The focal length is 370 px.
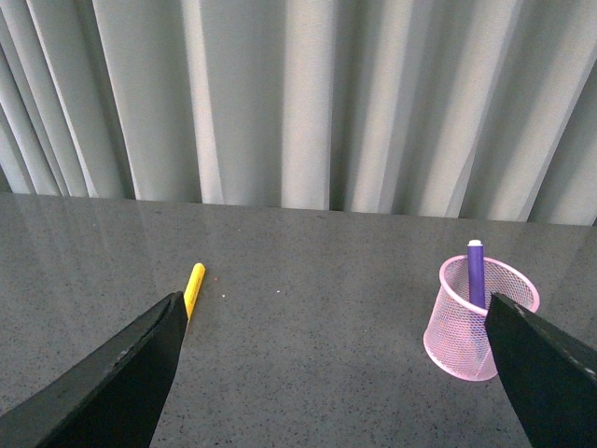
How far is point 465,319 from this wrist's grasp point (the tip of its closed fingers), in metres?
0.285

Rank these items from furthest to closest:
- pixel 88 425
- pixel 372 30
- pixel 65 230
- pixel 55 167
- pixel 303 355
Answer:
pixel 55 167 → pixel 65 230 → pixel 372 30 → pixel 303 355 → pixel 88 425

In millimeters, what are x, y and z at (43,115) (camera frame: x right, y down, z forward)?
(-395, -177, 571)

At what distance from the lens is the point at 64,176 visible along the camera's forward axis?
639mm

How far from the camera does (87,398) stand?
0.205 feet

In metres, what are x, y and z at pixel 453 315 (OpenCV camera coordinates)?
(0.146, 0.081, 0.349)

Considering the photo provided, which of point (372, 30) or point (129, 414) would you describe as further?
point (372, 30)

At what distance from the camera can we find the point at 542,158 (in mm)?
593

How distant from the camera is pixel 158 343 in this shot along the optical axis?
0.083 m

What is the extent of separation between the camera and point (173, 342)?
92 mm

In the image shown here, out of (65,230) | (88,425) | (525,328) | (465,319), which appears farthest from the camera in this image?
(65,230)

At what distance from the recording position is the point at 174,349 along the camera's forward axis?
0.305 feet

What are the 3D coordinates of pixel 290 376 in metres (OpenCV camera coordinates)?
(-0.008, 0.146, 0.370)

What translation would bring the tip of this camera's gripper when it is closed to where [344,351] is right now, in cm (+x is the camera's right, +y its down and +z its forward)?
(4.1, 10.9, 29.8)

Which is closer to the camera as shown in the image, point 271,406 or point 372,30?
point 271,406

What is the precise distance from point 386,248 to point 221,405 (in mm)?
340

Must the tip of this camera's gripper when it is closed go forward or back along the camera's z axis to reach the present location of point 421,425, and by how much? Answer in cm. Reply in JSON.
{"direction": "forward", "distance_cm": 23.1}

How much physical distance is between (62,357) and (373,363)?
320 mm

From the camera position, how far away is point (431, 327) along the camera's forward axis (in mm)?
393

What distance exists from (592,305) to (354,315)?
0.320 meters

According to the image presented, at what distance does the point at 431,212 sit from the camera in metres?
0.679

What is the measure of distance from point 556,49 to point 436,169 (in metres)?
0.231

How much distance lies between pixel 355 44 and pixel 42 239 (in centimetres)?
55.5

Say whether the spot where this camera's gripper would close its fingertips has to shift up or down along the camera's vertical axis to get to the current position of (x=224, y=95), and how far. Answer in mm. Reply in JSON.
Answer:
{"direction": "up", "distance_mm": 225}

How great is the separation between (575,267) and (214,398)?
54.7 cm

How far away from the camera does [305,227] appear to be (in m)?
0.622
